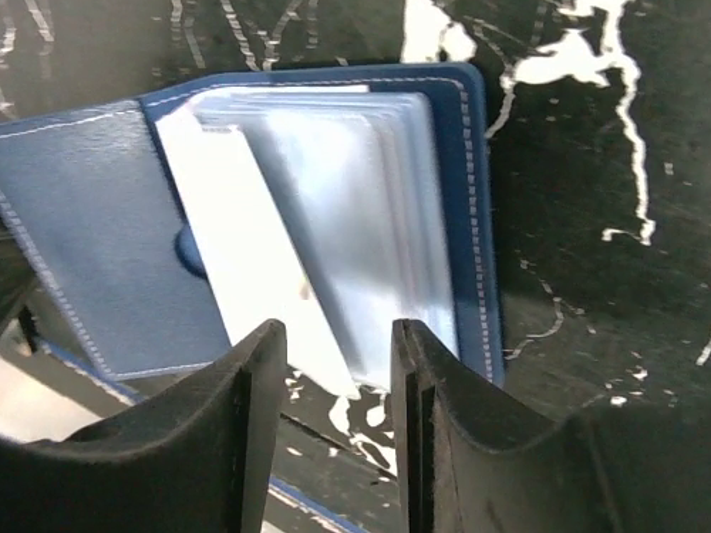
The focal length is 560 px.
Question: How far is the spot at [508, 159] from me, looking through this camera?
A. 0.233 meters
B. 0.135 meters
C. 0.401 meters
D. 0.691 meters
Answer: B.

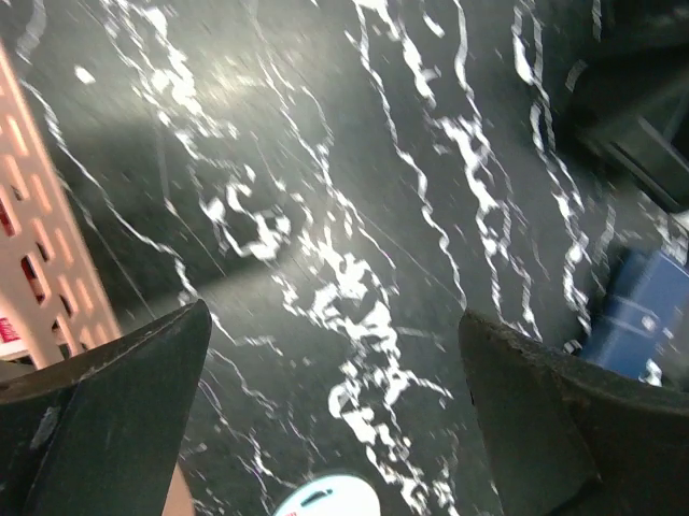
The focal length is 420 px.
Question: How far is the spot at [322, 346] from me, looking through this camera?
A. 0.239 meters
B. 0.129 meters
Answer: A.

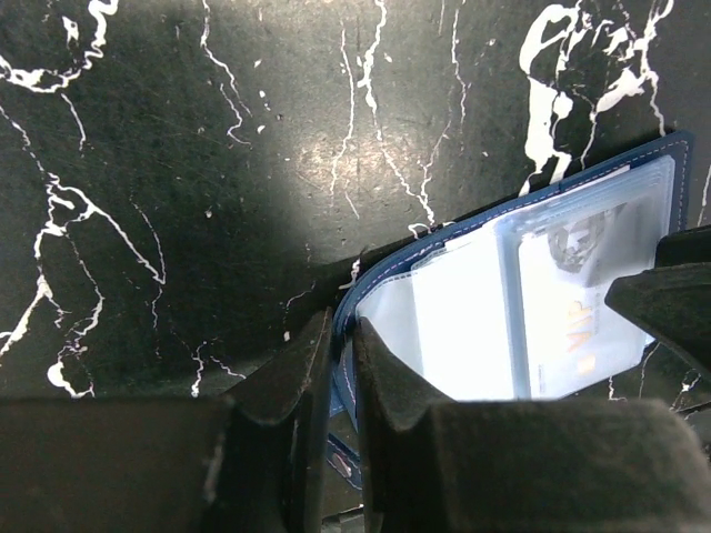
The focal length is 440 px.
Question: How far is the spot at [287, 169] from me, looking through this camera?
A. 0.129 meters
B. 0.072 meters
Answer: A.

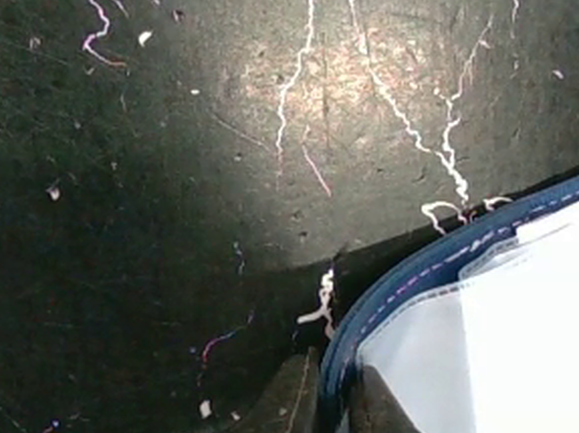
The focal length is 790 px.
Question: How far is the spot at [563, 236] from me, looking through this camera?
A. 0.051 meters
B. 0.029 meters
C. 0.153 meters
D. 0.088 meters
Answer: C.

